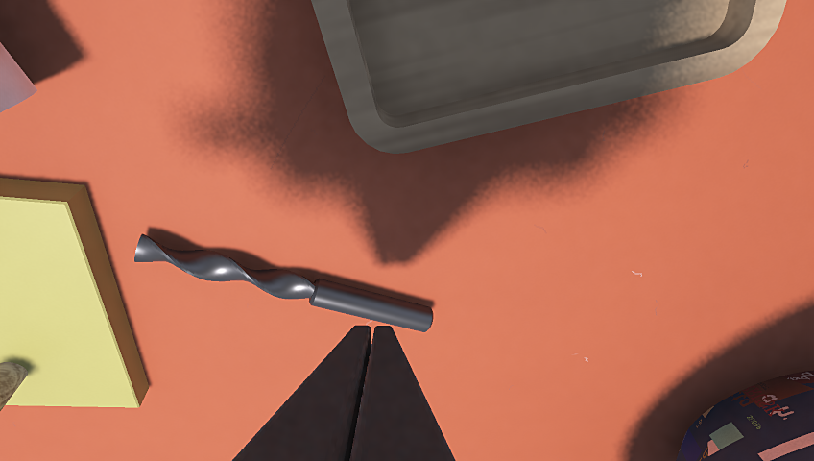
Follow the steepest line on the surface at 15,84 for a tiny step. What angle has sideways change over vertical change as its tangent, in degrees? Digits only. 12
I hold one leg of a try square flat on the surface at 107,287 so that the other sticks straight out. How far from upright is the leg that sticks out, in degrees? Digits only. 90
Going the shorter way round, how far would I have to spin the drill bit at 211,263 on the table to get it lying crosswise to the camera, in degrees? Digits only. 24
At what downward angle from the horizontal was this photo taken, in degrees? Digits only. 54
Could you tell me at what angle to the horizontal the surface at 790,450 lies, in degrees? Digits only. 55
